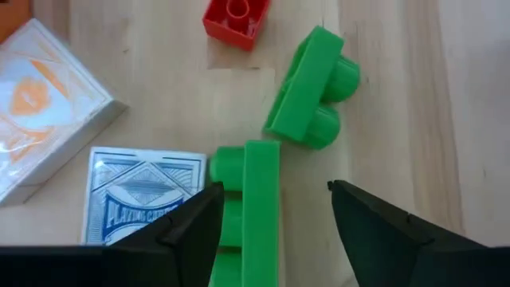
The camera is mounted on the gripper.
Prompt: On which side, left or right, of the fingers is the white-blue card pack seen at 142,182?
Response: left

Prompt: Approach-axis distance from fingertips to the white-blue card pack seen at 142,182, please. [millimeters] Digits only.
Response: 33

